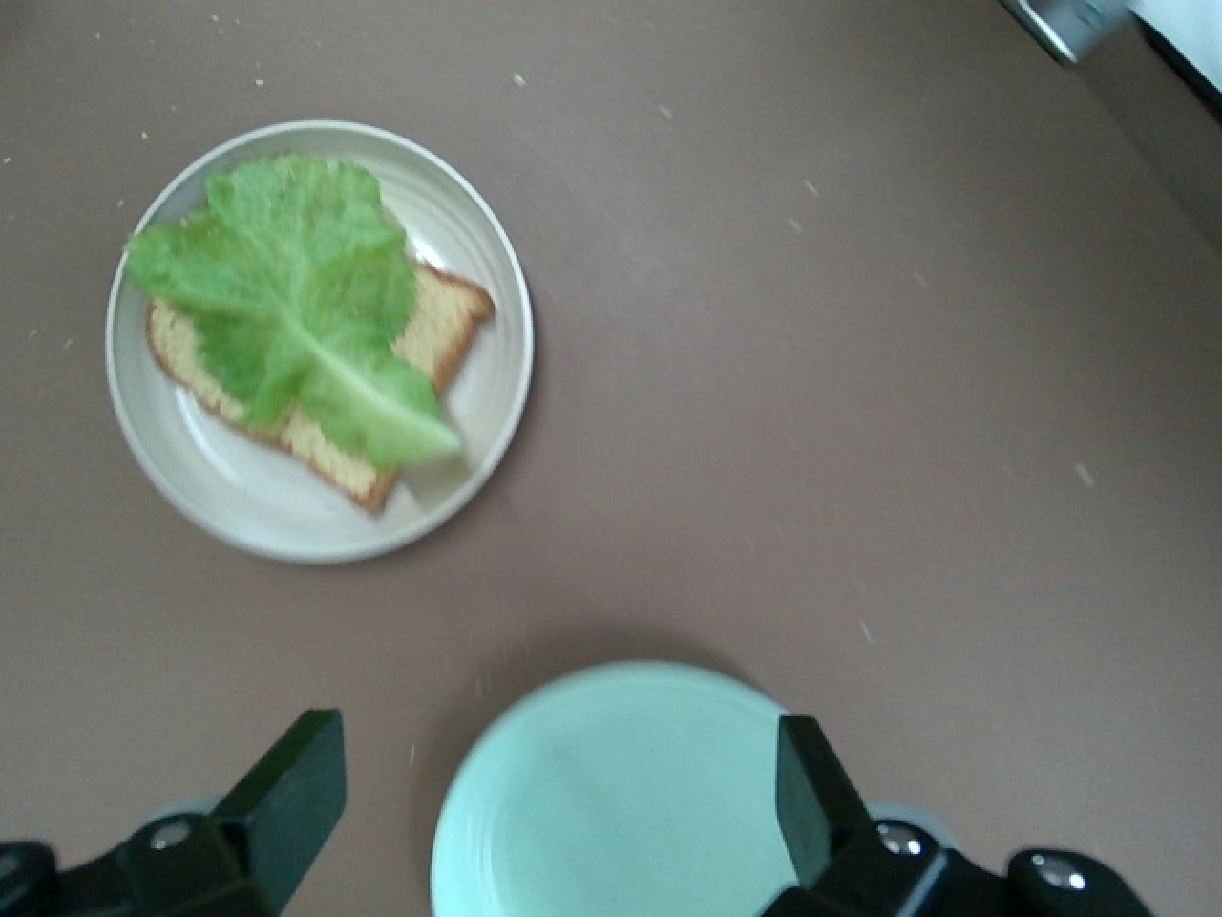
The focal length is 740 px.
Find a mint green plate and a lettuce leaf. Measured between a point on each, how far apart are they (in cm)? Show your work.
Mint green plate: at (613, 797), depth ≈ 34.5 cm
Lettuce leaf: at (291, 276), depth ≈ 31.4 cm
Difference across the image ≈ 27.4 cm
Depth difference = 34.5 − 31.4 = 3.1 cm
Straight-line distance = √(difference across the image² + depth difference²) = √(27.4² + 3.1²) = 27.6 cm
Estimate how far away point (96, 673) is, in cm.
36.8
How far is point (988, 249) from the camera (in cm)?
34.5
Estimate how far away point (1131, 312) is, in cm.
34.2
